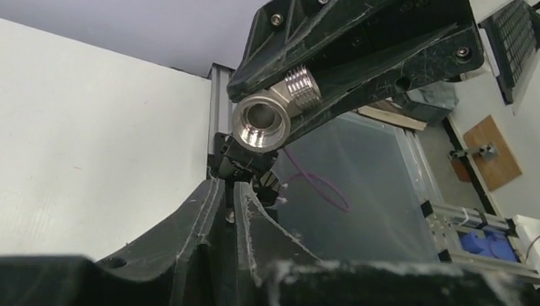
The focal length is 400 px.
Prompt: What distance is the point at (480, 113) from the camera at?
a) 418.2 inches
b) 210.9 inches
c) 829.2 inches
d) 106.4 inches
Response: d

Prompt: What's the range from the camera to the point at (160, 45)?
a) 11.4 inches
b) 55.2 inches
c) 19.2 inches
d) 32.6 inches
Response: d

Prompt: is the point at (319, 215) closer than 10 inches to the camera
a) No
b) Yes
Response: a

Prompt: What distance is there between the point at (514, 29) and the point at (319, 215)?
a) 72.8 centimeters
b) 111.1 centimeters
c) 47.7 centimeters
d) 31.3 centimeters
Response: c

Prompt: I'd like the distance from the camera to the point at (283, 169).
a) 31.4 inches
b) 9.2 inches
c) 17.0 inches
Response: a

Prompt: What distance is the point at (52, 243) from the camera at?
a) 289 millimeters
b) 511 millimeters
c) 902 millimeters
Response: b

